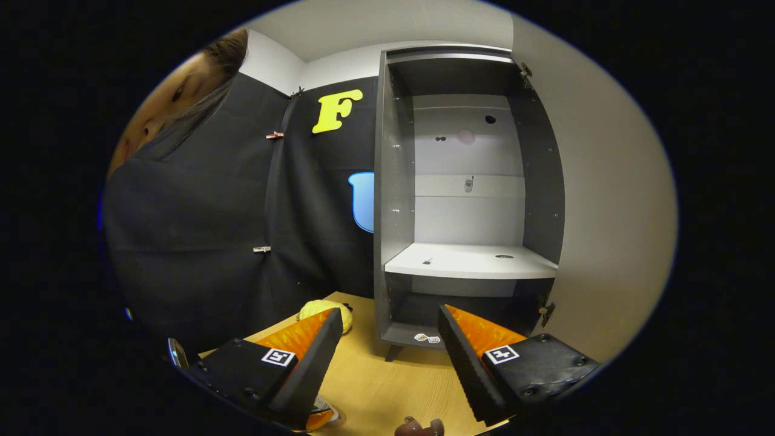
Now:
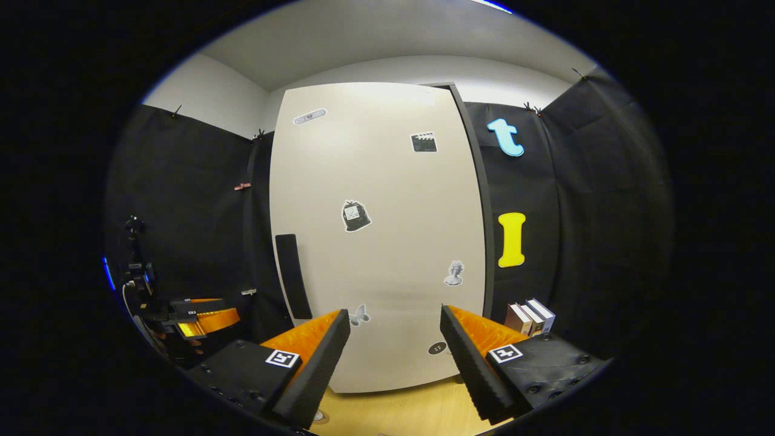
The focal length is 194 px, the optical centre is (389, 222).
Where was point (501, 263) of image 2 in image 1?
hidden
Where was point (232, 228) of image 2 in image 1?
[255, 177]
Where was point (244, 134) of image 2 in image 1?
[282, 90]
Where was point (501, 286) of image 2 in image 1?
hidden
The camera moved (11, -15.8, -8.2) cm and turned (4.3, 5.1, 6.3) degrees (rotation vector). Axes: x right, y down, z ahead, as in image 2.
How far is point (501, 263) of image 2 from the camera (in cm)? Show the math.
Same point in image 1: hidden, so can't triangulate
Depth by eye: about 79.0 cm
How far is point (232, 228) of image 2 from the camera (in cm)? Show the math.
Same point in image 1: (255, 177)
Lens distortion: too large to triangulate
Depth by eye: about 80.5 cm
